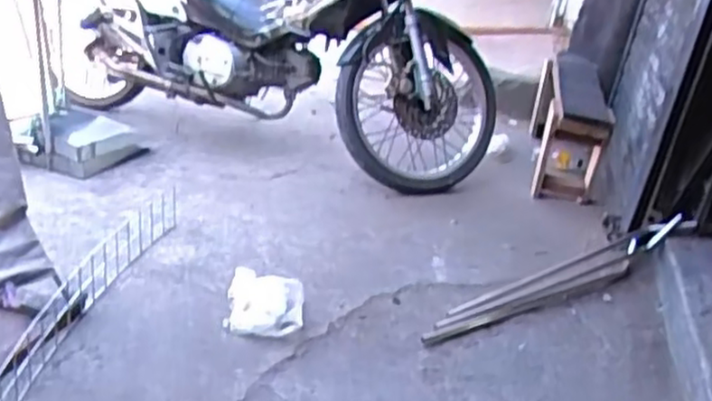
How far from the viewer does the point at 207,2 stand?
226.3cm

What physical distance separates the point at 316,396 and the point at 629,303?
0.883m

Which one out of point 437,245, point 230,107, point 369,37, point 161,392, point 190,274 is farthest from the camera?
point 230,107

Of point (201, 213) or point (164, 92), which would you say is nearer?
point (201, 213)

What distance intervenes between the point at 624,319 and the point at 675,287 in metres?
0.151

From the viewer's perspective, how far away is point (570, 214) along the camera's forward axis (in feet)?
7.099

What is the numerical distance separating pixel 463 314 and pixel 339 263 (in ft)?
1.132

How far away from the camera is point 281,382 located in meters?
1.355

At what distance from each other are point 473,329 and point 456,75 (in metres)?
0.949

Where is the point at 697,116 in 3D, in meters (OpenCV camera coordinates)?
(0.853, -0.209, 1.792)

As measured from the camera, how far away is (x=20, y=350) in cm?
129.4

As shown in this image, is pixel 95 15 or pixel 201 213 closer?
pixel 201 213

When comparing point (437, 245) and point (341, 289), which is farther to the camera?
point (437, 245)

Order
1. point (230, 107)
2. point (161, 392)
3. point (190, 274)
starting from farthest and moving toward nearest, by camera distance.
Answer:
point (230, 107) > point (190, 274) > point (161, 392)

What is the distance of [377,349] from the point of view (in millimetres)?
1507

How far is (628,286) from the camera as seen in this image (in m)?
1.853

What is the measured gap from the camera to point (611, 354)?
5.110 ft

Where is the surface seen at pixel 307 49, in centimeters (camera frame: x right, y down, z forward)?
(-15.4, -48.3, 228.8)

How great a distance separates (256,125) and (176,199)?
578mm

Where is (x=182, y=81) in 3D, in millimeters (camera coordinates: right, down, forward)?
(-558, -383, 2313)

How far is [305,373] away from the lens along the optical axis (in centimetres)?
139.5

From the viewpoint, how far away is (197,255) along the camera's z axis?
1.727 meters

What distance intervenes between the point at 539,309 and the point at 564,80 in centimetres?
111.8
